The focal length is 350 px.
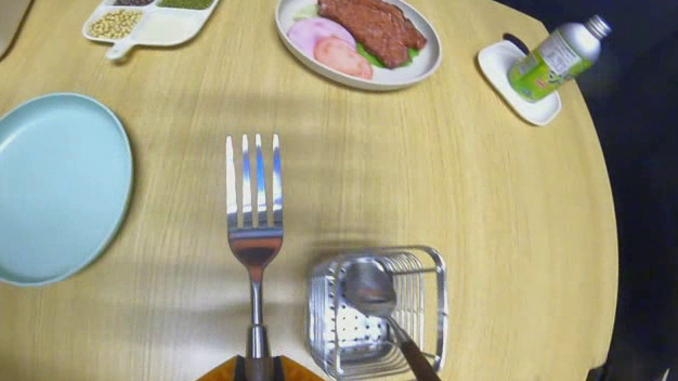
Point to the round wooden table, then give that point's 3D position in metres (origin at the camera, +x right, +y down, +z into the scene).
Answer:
(512, 204), at (0.200, 0.013, 0.370)

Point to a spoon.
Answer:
[370, 286]

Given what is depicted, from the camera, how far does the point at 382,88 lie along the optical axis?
0.362 meters

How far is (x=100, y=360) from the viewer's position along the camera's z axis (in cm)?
22.8

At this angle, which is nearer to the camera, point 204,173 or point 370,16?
point 204,173

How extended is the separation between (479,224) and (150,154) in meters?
0.339

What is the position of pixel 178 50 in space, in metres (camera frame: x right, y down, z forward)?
(-0.171, -0.188, 0.344)

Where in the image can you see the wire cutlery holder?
(425, 274)

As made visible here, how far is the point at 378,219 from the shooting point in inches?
12.97

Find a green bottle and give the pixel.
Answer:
(557, 61)

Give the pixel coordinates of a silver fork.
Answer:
(255, 204)

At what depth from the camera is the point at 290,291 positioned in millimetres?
292

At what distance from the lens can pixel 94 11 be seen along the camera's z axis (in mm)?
327

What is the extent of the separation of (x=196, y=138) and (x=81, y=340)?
9.79 inches

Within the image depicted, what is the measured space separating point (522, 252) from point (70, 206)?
1.532 feet

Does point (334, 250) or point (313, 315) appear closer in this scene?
point (313, 315)

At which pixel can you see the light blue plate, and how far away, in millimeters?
(47, 187), 256 millimeters

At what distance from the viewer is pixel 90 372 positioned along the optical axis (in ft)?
0.725

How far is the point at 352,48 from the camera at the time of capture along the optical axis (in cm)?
37.7

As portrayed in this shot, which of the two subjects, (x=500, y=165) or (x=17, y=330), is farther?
(x=500, y=165)

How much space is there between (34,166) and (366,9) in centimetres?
42.5

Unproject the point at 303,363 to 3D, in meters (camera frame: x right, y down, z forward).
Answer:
(-0.024, 0.170, 0.272)

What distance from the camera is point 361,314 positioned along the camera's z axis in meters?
0.281
